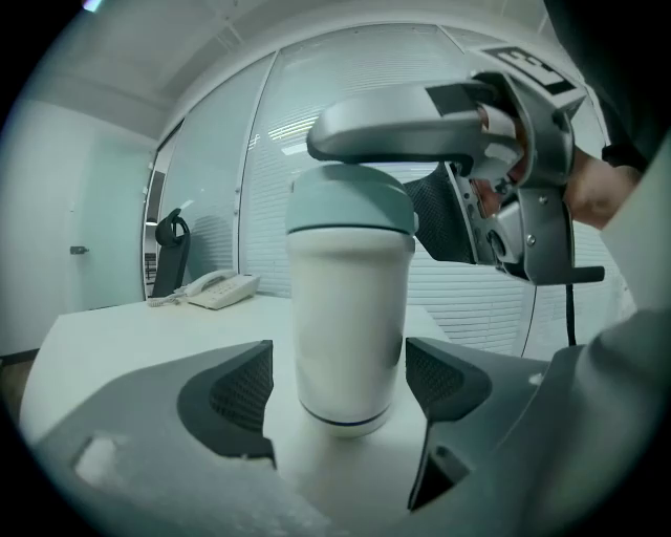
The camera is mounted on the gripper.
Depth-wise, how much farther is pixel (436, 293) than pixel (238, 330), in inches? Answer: Around 6.4 inches deeper.
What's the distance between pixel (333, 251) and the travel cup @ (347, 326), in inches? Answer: About 1.4 inches.
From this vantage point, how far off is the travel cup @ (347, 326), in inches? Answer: Its depth is about 2.9 inches.
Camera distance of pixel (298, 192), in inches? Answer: That's 3.0 inches.
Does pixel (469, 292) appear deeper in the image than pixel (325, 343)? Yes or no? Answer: yes
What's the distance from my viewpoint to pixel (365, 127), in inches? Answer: It's roughly 2.6 inches from the lens.
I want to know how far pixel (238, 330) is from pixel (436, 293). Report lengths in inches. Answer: 20.0 inches
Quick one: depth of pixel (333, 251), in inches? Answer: The depth is 2.7 inches.
